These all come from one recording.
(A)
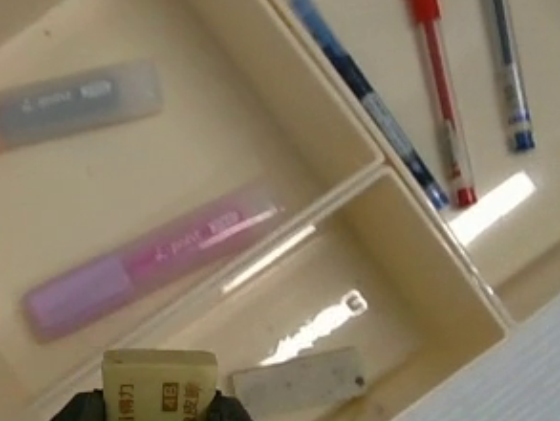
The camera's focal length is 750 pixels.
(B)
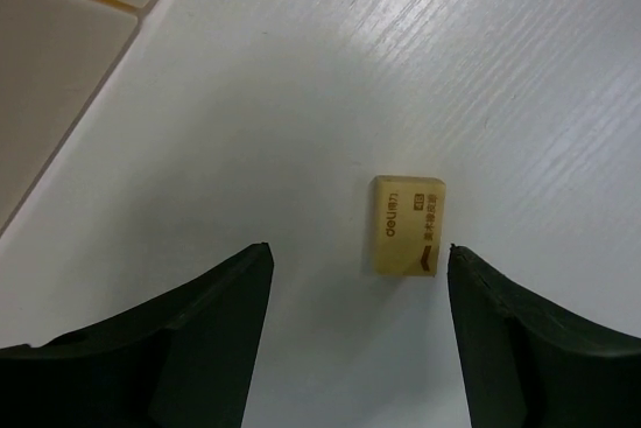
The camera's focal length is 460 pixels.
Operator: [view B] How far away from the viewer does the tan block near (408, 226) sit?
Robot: Roughly 5.9 inches.
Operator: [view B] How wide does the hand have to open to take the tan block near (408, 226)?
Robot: It's about 0.9 inches across.
